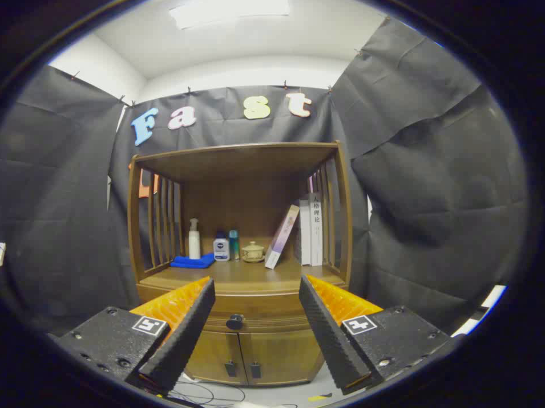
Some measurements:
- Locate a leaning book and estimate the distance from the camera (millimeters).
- (282, 236), 565 millimetres
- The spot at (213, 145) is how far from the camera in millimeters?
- 1154 millimetres.
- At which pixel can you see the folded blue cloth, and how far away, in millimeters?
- (192, 263), 557 millimetres
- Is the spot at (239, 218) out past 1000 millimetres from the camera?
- No.
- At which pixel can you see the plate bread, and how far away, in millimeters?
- The camera can't see the plate bread from here.
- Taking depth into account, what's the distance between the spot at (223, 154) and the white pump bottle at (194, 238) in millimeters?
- 412 millimetres.
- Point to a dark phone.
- This photo doesn't show any dark phone.
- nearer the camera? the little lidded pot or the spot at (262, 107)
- The little lidded pot.
